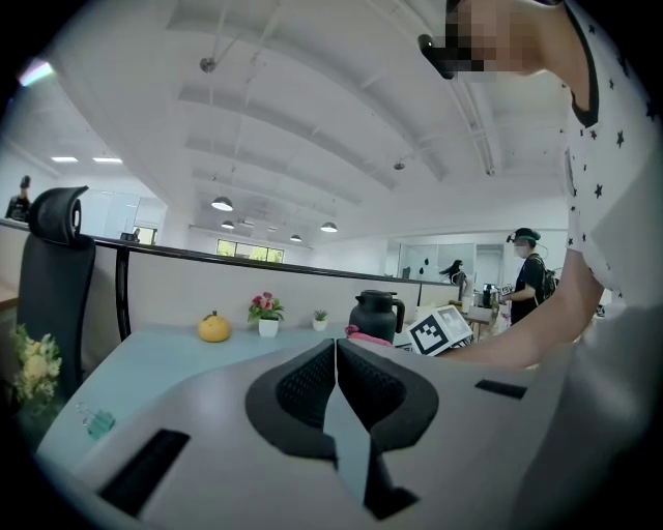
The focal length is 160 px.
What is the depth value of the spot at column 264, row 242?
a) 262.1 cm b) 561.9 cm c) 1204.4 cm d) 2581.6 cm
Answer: b
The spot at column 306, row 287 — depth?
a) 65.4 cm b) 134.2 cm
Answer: a
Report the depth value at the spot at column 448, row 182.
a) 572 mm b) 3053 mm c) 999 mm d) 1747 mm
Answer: b
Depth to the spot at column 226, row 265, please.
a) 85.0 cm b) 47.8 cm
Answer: b
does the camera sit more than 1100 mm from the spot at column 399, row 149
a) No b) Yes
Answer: b
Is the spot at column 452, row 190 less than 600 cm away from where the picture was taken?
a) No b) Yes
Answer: b
